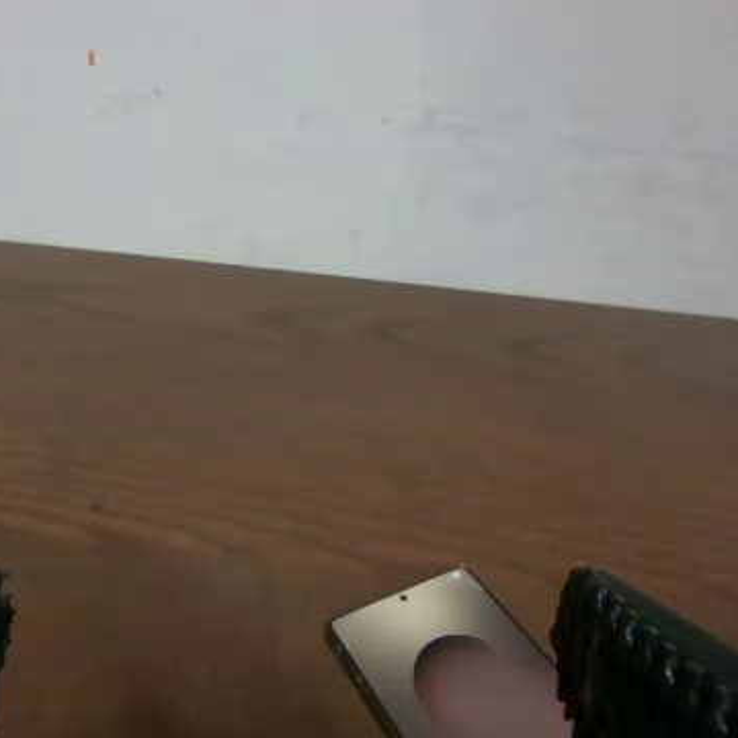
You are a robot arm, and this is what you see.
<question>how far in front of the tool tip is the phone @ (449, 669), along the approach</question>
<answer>Still 11.9cm.</answer>
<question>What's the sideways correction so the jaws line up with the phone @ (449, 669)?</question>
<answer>6.7cm right, roughly.</answer>
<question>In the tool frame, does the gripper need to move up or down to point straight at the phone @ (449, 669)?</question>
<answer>Move down.</answer>
